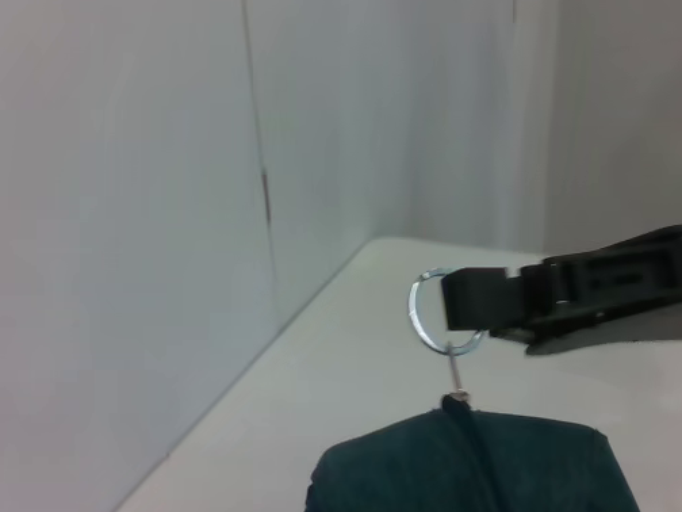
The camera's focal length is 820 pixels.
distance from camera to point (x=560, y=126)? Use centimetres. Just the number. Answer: 171.9
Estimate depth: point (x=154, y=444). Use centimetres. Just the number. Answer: 56.7
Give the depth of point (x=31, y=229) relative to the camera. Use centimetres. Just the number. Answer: 43.4
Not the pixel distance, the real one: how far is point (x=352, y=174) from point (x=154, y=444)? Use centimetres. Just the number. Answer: 35.1
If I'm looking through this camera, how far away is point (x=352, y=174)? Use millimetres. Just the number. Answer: 811
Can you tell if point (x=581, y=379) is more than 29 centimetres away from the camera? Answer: Yep
